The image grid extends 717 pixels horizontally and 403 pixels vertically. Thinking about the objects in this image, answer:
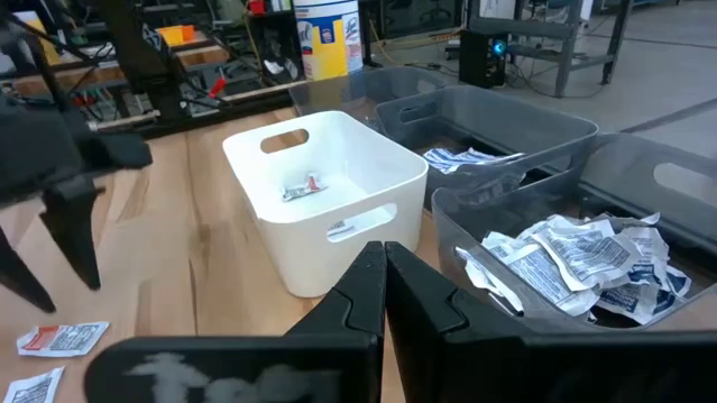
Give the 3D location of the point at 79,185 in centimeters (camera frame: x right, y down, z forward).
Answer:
(-20.0, -1.1, 25.7)

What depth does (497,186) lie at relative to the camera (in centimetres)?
28.4

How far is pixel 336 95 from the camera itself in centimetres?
58.9

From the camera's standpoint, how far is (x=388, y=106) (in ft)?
1.397

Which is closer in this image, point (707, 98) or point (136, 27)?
point (136, 27)

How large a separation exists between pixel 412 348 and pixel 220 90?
785mm

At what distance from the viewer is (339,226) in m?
0.268

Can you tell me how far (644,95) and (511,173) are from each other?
3.818m

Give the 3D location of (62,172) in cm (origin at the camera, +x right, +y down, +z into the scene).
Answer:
(-19.3, -1.9, 23.3)

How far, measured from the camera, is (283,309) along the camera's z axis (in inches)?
10.92

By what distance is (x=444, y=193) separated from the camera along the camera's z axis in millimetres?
249

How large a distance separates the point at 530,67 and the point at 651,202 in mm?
4333

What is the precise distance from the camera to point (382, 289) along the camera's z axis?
0.244 ft

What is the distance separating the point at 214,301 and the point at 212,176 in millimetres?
238

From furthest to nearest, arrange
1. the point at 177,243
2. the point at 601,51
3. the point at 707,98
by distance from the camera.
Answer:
the point at 601,51, the point at 707,98, the point at 177,243

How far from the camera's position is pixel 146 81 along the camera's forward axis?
600 mm

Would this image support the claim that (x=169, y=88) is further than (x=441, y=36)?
No

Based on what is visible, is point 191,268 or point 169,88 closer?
point 191,268

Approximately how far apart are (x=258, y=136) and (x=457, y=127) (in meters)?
0.253

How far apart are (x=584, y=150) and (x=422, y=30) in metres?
5.307

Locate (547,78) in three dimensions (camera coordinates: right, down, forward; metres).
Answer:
(1.954, -1.279, 3.750)

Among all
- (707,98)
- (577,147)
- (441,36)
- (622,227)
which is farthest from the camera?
(441,36)

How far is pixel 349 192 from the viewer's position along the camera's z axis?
40.9 centimetres
